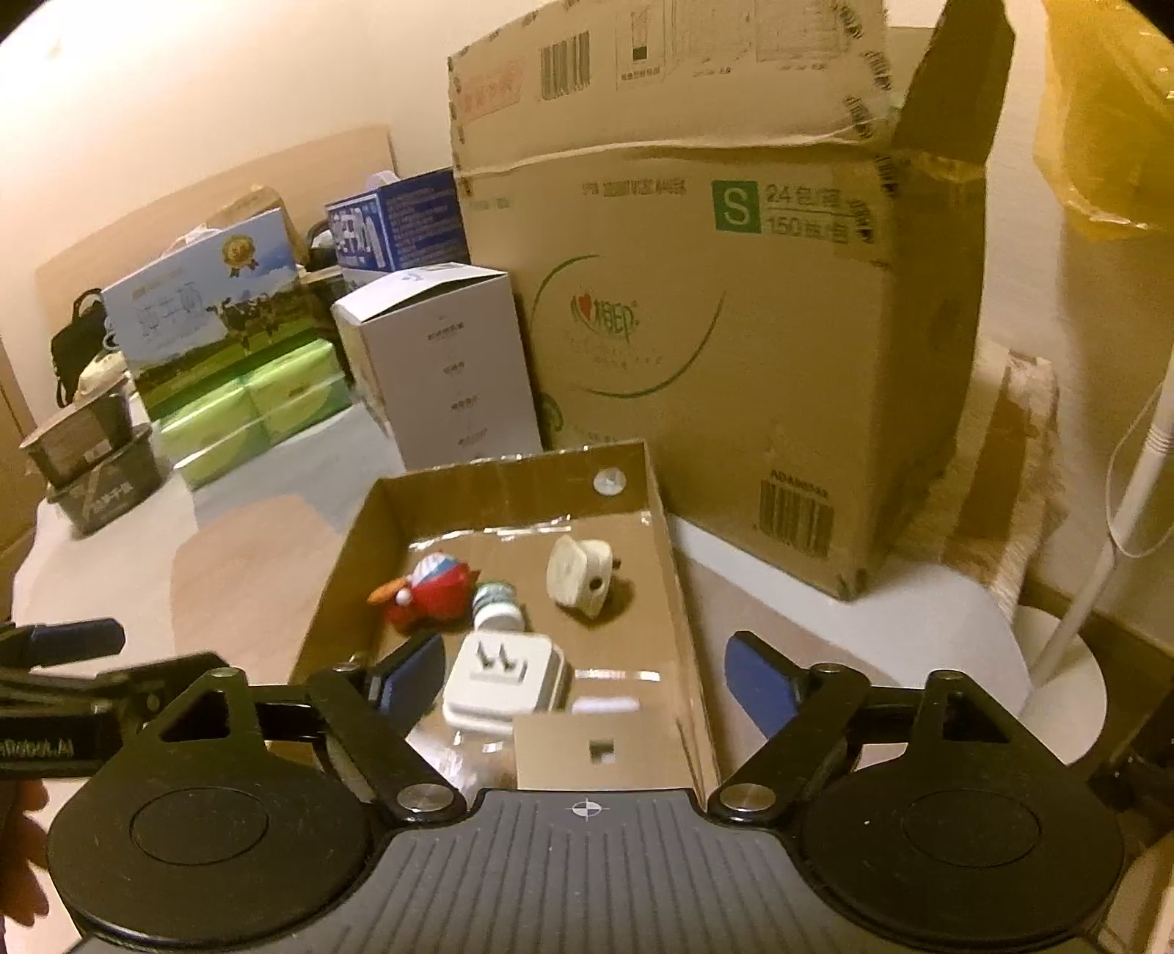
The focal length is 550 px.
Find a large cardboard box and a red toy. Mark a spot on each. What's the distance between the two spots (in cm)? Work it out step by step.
Large cardboard box: pixel (731, 210), depth ≈ 24.7 cm
Red toy: pixel (438, 591), depth ≈ 33.7 cm
Offset across the image ≈ 26.7 cm
Depth offset = 33.7 - 24.7 = 9.0 cm
Distance = √(offset across the image² + depth offset²) = √(26.7² + 9.0²) = 28.2 cm
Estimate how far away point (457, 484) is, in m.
0.409
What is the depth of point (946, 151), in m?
0.208
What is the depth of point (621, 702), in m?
0.297
